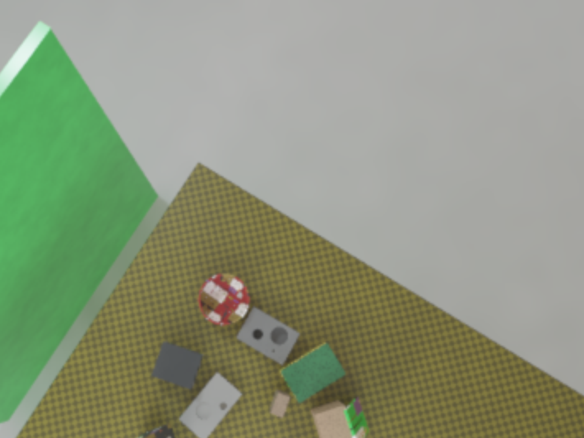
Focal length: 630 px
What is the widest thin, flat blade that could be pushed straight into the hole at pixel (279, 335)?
~0.030 m.
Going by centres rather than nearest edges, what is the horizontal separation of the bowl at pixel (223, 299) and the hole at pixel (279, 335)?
~0.110 m.
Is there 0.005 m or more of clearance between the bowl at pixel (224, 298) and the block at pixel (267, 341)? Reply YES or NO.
YES.
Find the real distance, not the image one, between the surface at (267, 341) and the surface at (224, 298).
~0.104 m.
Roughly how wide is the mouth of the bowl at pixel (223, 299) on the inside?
~0.079 m.
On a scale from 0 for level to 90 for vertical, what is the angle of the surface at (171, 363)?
~0 deg.
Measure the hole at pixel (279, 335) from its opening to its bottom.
~0.014 m.
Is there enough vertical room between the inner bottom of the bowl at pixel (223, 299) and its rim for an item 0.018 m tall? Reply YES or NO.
YES.
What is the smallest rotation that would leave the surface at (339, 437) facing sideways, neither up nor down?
~90 deg.
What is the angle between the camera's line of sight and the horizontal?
~79 deg.
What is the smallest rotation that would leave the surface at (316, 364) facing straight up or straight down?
~0 deg.
